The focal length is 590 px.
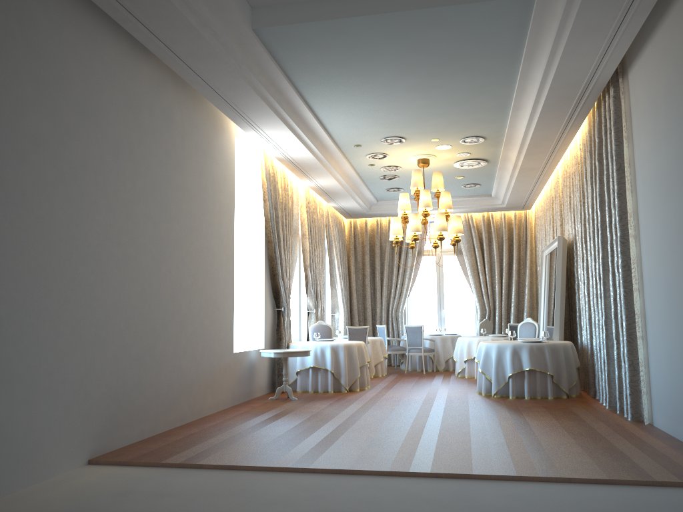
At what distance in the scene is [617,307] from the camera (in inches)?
291

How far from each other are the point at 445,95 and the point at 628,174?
8.62 ft

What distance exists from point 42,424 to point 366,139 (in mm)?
7006

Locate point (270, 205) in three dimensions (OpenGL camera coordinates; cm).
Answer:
(-124, 89, -1031)

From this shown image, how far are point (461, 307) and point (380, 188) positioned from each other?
987 centimetres

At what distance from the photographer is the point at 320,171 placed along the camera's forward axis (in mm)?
11301

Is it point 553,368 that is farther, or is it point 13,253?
point 553,368

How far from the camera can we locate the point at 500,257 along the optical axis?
15.8 metres

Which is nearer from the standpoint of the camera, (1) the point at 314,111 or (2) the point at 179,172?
(2) the point at 179,172

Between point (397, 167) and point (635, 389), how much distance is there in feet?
21.3

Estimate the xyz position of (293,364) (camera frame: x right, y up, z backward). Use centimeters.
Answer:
(-85, -190, -1037)

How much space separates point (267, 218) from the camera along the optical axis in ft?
33.6

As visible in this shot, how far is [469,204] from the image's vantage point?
49.7 feet

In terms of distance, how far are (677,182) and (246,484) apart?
15.6ft

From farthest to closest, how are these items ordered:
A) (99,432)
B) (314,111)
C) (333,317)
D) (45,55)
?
(333,317), (314,111), (99,432), (45,55)

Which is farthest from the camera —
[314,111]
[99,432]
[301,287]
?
[301,287]

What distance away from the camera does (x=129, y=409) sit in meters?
5.98

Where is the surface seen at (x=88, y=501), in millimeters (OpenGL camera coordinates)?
(-1789, -1737, -4180)

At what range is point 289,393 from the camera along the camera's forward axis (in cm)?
928

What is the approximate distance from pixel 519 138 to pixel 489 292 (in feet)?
21.1

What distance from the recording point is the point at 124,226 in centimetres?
600

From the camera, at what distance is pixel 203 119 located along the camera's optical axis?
7.96 meters

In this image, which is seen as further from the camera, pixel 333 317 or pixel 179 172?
pixel 333 317
